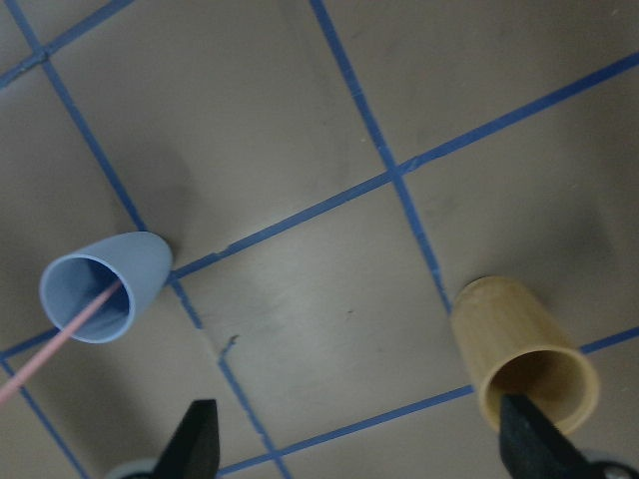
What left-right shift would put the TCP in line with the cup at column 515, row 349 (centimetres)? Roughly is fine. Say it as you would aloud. Right: thirteen centimetres.
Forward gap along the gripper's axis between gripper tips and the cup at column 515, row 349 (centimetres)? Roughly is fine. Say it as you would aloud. Nineteen centimetres.
